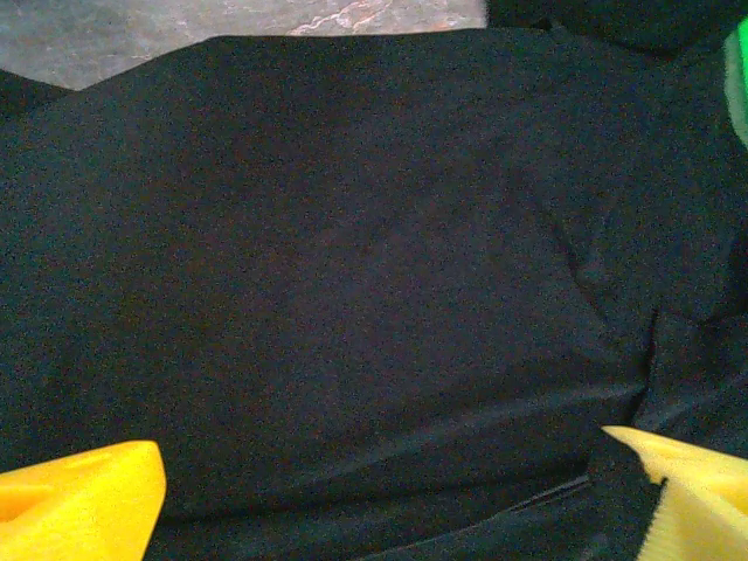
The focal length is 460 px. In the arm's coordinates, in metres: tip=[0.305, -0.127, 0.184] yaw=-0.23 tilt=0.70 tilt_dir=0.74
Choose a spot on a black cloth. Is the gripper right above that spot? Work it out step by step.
Black cloth: pixel (372, 274)
Going straight down, the gripper lands at: (243, 378)
Error right in the image ≈ 0.076 m
Error up in the image ≈ 0.059 m
Image right, in the arm's axes = (cos(yaw), sin(yaw)) = (cos(-0.23), sin(-0.23)) = (0.974, -0.228)
Image up, in the arm's axes = (-sin(yaw), cos(yaw)) = (0.228, 0.974)
Move = error right × image right + error up × image up = 0.076 × (0.974, -0.228) + 0.059 × (0.228, 0.974) = (0.087, 0.040) m
Goal = tip + move = (0.305, -0.127) + (0.087, 0.040) = (0.392, -0.087) m
Distance to move = √(0.087² + 0.040²) = 0.096 m
Lined up (within 0.02 m)? 0.096 ≥ 0.02, so no
